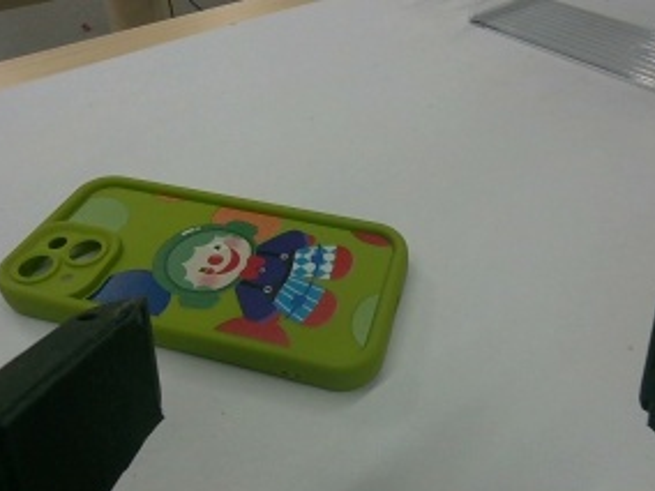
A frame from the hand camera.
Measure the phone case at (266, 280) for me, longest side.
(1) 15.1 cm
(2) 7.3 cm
(1)
